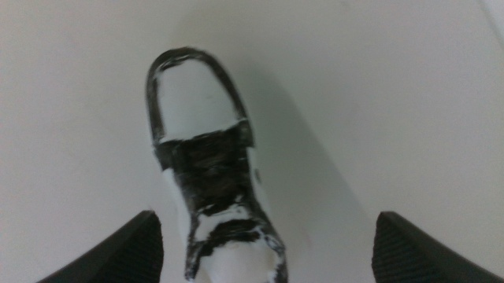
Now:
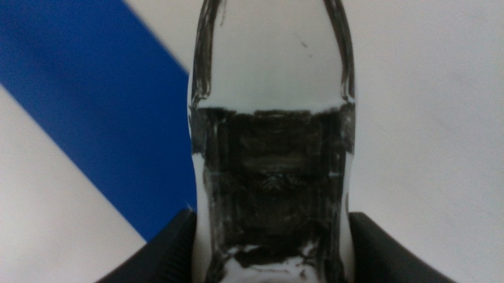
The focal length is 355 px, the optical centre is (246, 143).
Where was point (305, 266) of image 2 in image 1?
moved
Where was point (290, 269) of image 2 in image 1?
moved
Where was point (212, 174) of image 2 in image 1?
on the gripper
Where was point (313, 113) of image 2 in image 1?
moved
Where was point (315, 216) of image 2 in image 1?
on the gripper
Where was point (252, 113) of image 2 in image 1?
moved
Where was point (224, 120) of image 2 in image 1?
moved
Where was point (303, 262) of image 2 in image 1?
moved
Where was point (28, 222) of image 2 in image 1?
out of view
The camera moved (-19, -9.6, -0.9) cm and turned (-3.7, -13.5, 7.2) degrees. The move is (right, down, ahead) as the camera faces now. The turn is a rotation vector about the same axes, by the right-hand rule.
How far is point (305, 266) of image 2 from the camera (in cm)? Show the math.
In image 1: it moved, so can't triangulate
Depth ≈ 8.3 cm
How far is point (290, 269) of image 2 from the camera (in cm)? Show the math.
In image 1: it moved, so can't triangulate
Depth ≈ 8.3 cm
